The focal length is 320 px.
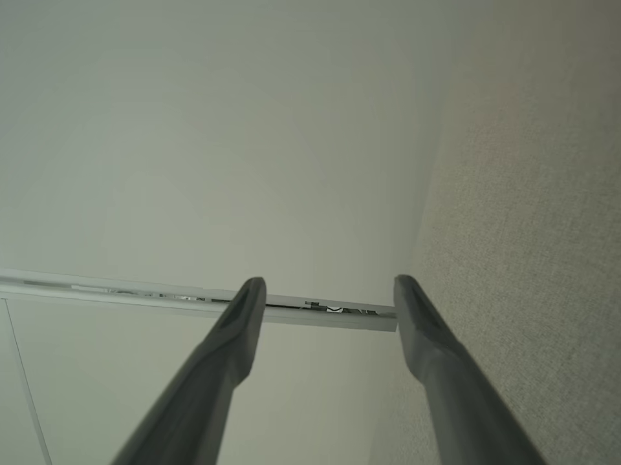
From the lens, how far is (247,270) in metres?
0.762

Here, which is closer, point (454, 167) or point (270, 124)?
point (454, 167)

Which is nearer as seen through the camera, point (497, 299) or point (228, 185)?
point (497, 299)

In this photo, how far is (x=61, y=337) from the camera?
802 millimetres

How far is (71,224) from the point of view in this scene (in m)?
0.715

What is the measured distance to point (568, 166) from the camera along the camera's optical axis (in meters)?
0.185

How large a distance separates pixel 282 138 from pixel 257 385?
2.081ft

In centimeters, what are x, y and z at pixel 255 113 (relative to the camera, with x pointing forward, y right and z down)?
(66.2, -10.9, -23.7)

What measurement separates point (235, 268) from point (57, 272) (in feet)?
1.323

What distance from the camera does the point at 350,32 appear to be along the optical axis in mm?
621

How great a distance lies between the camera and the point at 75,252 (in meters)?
0.735

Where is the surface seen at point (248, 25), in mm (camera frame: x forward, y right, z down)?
(619, -113, -381)

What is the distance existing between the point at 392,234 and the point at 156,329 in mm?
625

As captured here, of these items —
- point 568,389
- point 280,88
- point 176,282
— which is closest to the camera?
point 568,389

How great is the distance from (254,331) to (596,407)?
0.570ft

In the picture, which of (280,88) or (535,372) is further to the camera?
(280,88)

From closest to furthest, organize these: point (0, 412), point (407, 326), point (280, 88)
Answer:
point (407, 326) → point (280, 88) → point (0, 412)

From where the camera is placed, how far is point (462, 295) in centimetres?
27.6

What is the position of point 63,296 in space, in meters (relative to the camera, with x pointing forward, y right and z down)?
(0.762, -0.582, 0.150)

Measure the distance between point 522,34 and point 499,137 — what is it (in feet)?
0.290

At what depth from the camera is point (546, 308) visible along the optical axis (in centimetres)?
18.0

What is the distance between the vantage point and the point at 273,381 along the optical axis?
837 millimetres

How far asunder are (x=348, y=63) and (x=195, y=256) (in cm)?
52.2
